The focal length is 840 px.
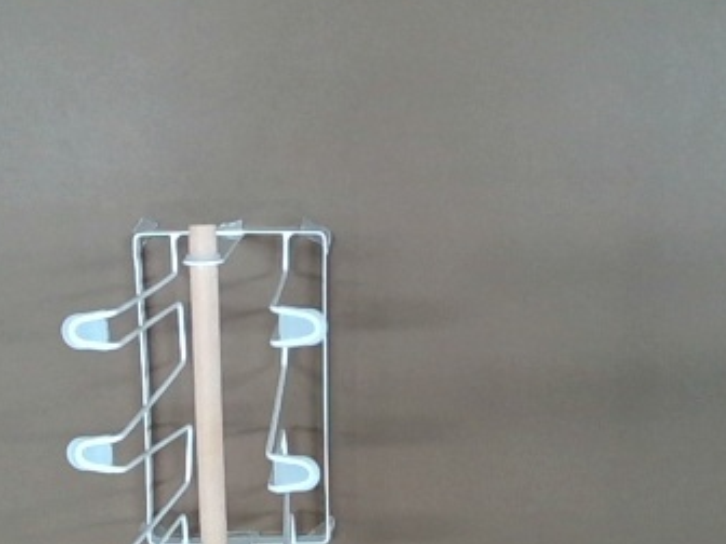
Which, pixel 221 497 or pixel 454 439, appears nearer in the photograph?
pixel 221 497

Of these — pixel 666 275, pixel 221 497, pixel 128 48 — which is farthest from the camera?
pixel 666 275

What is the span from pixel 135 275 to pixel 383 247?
174mm

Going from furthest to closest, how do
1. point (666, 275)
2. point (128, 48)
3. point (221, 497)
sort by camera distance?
point (666, 275)
point (128, 48)
point (221, 497)

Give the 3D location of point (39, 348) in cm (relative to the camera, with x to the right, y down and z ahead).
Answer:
(-23.0, 5.4, 57.9)

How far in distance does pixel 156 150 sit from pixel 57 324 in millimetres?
142

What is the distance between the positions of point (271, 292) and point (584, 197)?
22.7 centimetres

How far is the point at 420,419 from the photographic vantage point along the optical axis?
604mm

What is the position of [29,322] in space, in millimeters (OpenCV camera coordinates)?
(-237, 36, 577)

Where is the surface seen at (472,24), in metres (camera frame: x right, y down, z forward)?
(0.072, -0.164, 0.576)

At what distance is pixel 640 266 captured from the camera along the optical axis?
603mm

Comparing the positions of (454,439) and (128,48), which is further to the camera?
(454,439)

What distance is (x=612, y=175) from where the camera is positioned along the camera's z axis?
0.594 meters

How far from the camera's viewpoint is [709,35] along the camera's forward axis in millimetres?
588

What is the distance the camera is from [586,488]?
619 millimetres

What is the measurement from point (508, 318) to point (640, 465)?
0.150 m

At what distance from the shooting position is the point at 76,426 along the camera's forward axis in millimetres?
587

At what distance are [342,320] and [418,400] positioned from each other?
0.080 m

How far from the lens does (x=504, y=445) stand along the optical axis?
2.004 feet

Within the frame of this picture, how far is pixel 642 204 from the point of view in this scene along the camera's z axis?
598 mm

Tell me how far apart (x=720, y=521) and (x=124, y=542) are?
17.50 inches

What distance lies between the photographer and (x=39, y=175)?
0.566 metres

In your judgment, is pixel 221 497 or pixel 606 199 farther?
pixel 606 199
